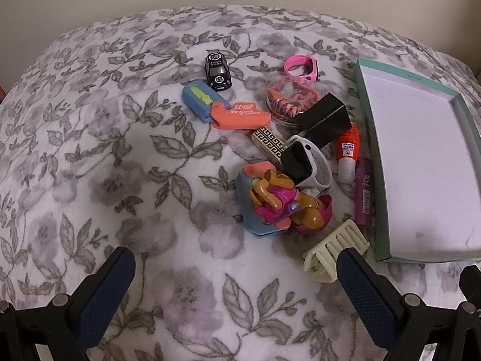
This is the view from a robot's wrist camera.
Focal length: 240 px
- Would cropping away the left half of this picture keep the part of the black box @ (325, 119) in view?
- Yes
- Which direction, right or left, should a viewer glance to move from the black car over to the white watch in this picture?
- Right
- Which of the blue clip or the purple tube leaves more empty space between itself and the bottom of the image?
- The blue clip
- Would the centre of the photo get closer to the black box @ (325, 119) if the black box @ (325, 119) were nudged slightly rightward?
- No
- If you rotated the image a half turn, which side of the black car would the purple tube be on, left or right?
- Left
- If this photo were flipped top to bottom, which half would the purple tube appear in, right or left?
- Right
